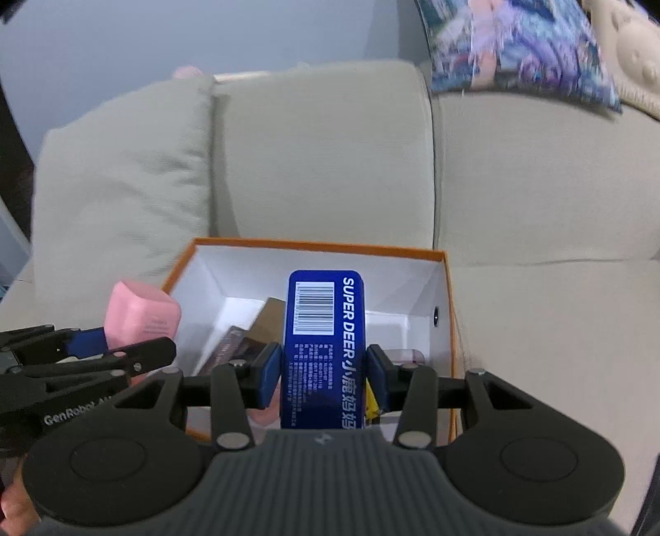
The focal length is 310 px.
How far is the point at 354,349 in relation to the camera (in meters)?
0.131

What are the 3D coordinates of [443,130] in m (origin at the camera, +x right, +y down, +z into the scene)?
(0.153, -0.205, 0.369)

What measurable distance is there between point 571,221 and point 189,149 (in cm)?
58.2

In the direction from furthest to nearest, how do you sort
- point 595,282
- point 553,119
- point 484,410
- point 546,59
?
1. point 595,282
2. point 553,119
3. point 546,59
4. point 484,410

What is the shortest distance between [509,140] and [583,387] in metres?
0.347

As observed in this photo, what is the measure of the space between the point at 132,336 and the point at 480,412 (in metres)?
0.176

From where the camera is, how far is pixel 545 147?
0.339 metres

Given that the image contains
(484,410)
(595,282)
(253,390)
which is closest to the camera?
(484,410)

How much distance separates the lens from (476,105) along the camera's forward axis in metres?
0.342

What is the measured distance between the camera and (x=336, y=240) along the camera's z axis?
461 mm

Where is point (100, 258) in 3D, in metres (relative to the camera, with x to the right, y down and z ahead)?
(-0.307, -0.027, 0.321)

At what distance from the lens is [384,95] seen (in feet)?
1.206

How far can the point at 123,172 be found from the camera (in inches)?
12.45

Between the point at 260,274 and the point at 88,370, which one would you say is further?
the point at 260,274

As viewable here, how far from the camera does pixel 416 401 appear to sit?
0.072 meters

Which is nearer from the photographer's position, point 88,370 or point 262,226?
point 88,370

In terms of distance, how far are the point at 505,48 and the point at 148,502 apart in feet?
1.599

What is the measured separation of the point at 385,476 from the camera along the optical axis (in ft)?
0.148

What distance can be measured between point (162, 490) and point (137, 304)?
0.144 m

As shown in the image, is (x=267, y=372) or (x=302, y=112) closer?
(x=267, y=372)

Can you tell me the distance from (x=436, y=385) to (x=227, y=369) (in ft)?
0.205

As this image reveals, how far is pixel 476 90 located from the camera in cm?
33.3

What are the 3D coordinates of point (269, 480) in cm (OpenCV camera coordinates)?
(-1.1, 3.5, 4.4)
